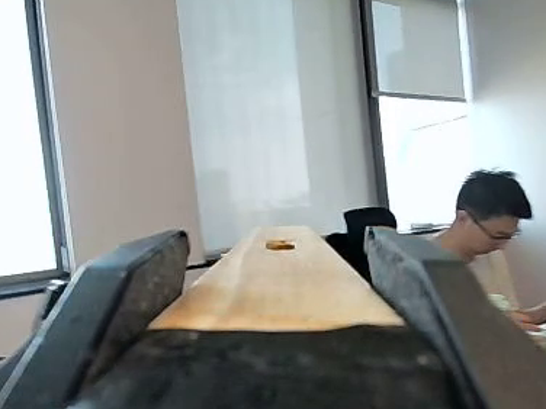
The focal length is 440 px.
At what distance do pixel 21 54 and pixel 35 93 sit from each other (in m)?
0.121

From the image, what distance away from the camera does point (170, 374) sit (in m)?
0.066

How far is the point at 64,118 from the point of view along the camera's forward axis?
4.538 ft

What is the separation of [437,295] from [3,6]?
1.677 meters

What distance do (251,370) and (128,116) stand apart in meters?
1.513

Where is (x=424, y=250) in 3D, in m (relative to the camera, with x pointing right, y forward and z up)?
(0.032, 0.090, -0.010)

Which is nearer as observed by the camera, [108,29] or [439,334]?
[439,334]

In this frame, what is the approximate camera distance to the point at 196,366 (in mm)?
68

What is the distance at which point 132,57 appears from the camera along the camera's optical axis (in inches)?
58.43

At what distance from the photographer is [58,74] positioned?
4.514ft

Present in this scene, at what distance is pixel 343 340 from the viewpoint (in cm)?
7.3

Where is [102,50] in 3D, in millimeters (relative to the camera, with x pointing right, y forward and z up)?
(-537, 1438, 488)

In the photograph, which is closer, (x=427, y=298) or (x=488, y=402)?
(x=488, y=402)

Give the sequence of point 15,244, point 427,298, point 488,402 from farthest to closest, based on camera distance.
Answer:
point 15,244, point 427,298, point 488,402

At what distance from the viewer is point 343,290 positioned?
9.1cm

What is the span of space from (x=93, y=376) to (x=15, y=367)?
11mm

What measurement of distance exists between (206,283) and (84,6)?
1567 millimetres

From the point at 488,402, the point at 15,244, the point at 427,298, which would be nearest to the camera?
the point at 488,402

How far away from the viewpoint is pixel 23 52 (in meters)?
1.416

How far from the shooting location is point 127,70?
4.831 ft

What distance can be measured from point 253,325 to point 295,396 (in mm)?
20

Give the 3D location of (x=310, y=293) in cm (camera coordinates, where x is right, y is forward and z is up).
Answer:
(0.8, 9.0, -1.8)
